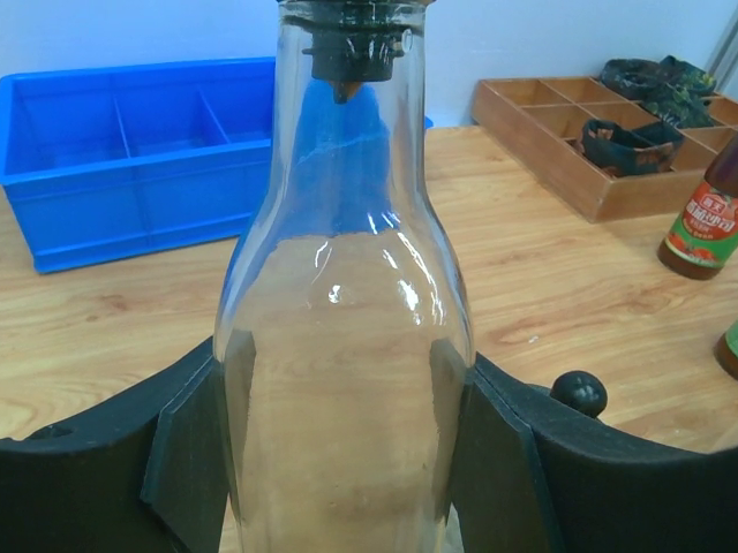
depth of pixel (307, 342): 3.7 in
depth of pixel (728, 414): 13.5 in
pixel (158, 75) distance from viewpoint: 19.1 in
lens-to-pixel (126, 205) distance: 14.4 in
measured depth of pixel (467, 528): 4.1 in
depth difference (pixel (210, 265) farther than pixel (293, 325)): 12.0 in
